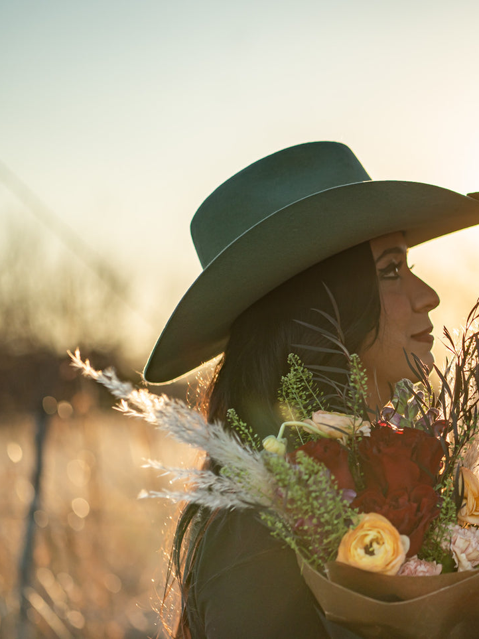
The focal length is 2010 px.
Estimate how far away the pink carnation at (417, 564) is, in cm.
184.5
